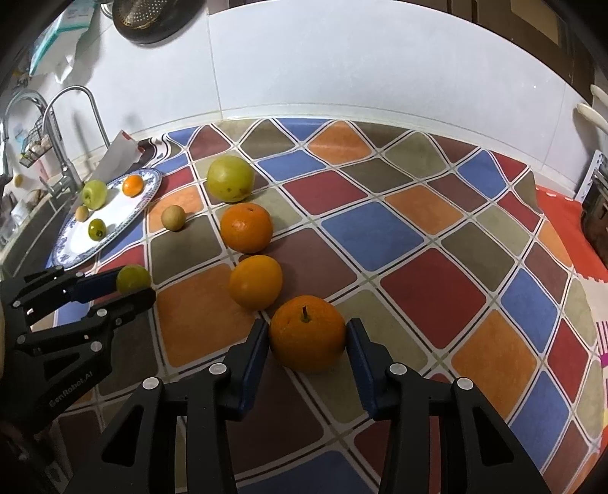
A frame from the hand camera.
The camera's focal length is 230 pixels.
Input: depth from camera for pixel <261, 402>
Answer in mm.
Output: 114 mm or so.
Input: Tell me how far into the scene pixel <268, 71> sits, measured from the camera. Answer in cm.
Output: 26.0 cm.
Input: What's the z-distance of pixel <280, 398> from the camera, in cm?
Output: 11.6 cm or so.
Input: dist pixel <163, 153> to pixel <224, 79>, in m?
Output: Somewhere around 0.190 m.
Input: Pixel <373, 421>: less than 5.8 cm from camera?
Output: No.
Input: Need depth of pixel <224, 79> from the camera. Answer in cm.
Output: Looks like 27.4 cm.
